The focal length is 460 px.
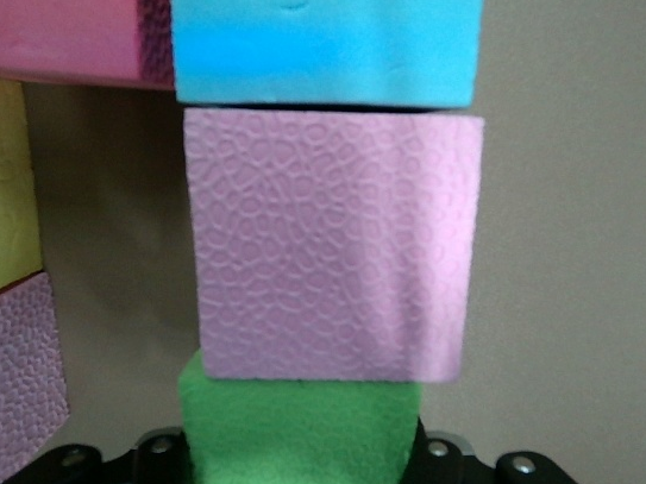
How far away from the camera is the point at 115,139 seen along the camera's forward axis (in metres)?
0.154

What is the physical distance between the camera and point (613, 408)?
17.6 cm

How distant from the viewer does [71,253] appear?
0.164m

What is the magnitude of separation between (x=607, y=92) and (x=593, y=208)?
0.039 metres

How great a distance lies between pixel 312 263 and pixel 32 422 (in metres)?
0.127

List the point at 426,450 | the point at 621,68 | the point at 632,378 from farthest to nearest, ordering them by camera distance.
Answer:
1. the point at 632,378
2. the point at 621,68
3. the point at 426,450

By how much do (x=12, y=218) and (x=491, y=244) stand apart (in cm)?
15.7

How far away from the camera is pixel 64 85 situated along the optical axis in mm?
150

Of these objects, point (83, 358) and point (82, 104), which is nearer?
point (82, 104)

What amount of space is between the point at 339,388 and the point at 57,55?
9.2cm

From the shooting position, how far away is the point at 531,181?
154 mm

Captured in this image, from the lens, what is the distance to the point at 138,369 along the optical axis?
175mm

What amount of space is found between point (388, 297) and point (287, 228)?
26 mm

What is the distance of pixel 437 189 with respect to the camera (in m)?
0.094

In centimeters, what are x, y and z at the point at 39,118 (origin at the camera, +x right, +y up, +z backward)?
(-9.2, 4.0, -15.3)

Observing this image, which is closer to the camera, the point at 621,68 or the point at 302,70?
the point at 302,70

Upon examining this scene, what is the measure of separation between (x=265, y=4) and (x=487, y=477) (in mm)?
117

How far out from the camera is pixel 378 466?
0.368 feet

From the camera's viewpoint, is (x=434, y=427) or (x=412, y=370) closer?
(x=412, y=370)

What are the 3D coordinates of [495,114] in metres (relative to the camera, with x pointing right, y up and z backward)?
(0.056, 0.042, -0.149)

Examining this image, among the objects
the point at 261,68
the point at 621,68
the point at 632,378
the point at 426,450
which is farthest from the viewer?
the point at 632,378

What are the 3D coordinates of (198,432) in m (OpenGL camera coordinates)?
(-0.030, -0.046, -0.111)

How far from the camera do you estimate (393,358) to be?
104mm
